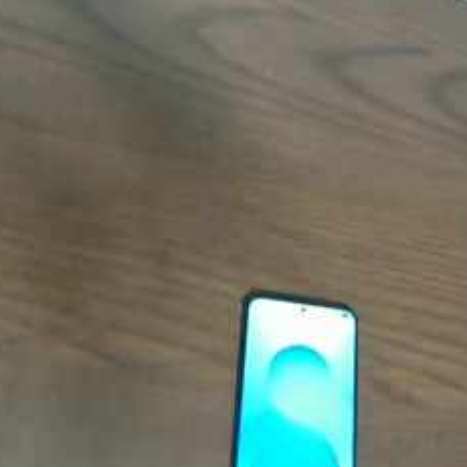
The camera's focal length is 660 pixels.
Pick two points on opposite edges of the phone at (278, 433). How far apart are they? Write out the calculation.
True size ~ 7.5 cm
Opposite edges: (234, 433), (354, 435)
Size in pixels = sqrt((354 - 234)**2 + (435 - 433)**2) = 120 px
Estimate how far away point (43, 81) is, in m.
0.435
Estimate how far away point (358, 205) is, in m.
0.470
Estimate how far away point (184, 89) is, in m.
0.464
